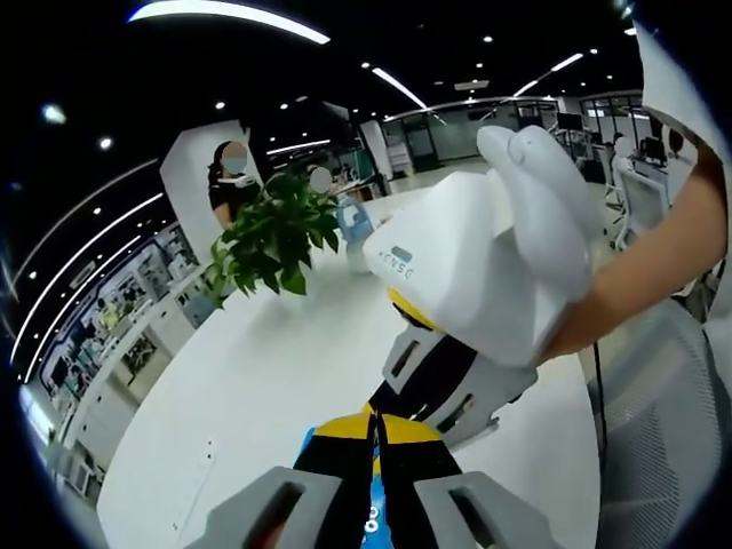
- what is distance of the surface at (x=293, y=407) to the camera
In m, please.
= 0.359
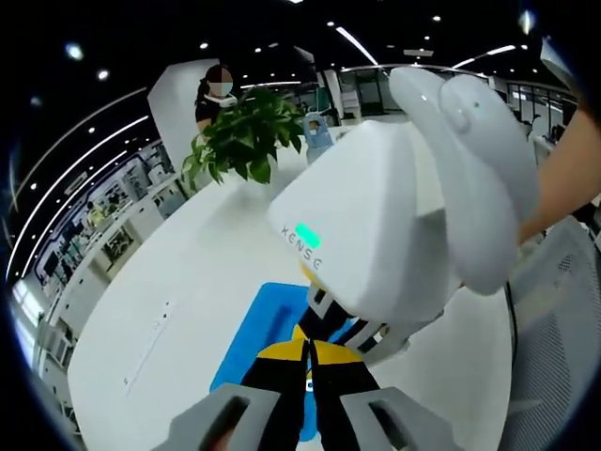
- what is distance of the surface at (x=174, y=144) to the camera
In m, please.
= 2.206
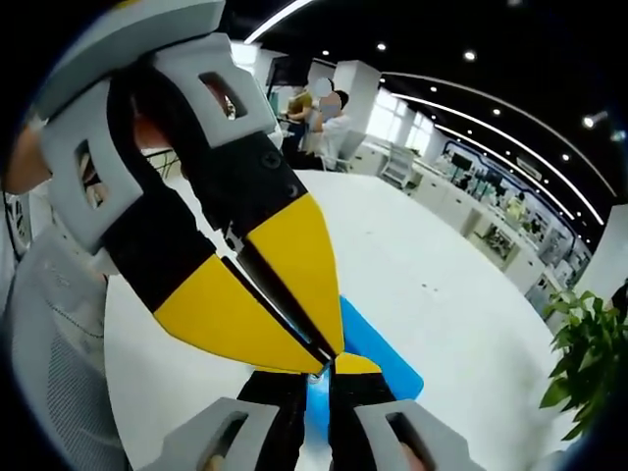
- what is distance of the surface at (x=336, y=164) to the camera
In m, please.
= 1.902
